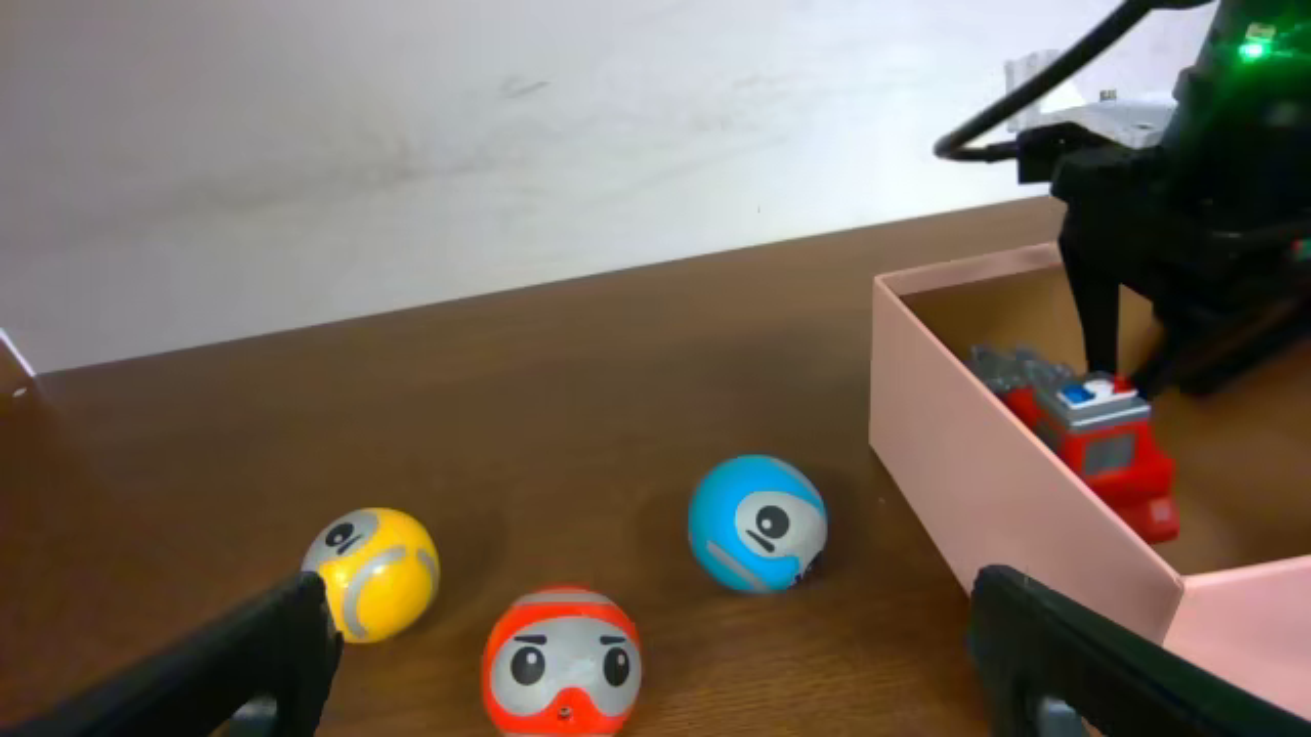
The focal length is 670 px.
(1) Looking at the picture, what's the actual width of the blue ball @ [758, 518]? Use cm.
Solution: Approx. 5.6 cm.
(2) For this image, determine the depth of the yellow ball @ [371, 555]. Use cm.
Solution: Approx. 27.6 cm.
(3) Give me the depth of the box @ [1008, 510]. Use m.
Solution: Approx. 0.229 m.
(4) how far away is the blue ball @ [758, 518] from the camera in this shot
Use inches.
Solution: Approx. 10.4 in.
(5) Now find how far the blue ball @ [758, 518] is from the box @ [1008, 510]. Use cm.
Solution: Approx. 8.9 cm.
